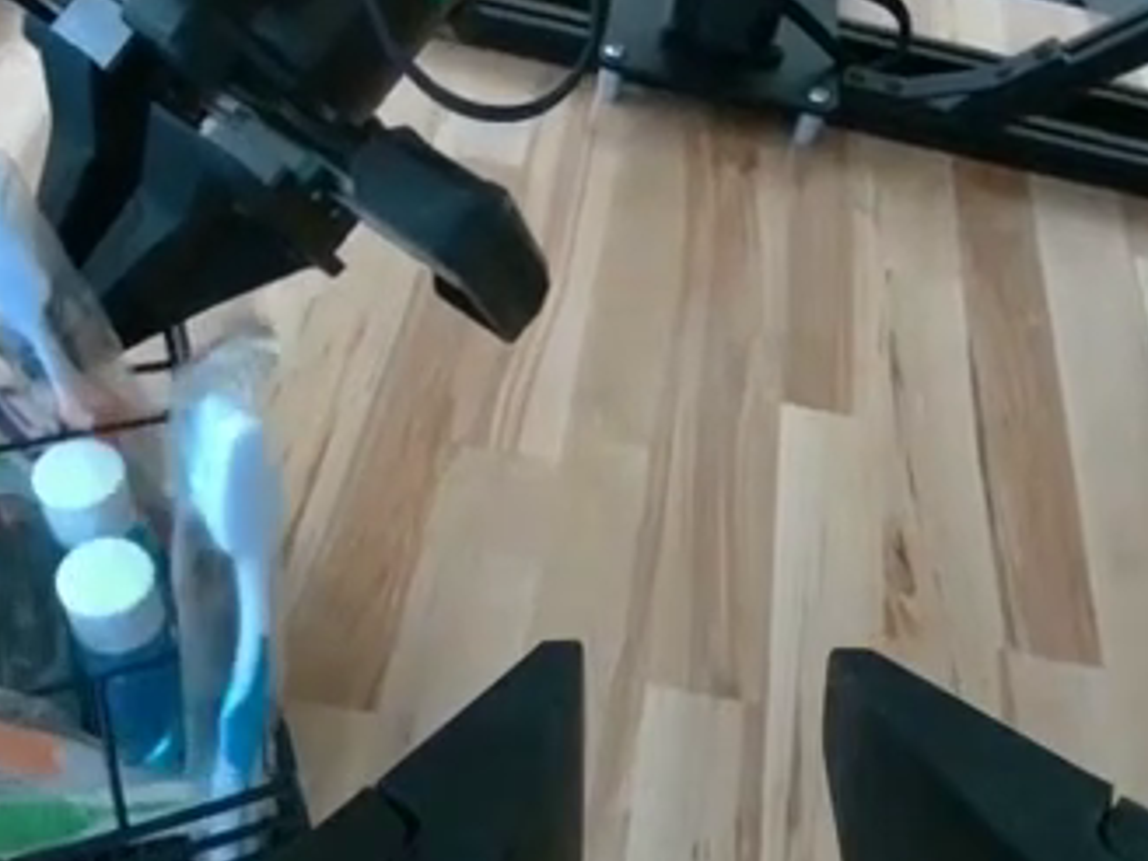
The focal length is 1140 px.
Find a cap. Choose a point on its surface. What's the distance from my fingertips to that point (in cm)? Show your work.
Where the fingertips would meet: pixel (710, 716), depth ≈ 11.0 cm
Cap: pixel (103, 579), depth ≈ 27.5 cm
Forward = object depth - fingertip depth = 27.5 - 11.0 = 16.5 cm
Right of the fingertips ≈ -13.2 cm
Down from the fingertips ≈ -0.4 cm
Distance = √(forward² + right² + down²) = √(16.5² + (-13.2)² + (-0.4)²) = 21.1 cm
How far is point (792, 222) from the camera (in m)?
0.555
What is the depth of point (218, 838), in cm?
29.0
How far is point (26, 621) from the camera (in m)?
0.276
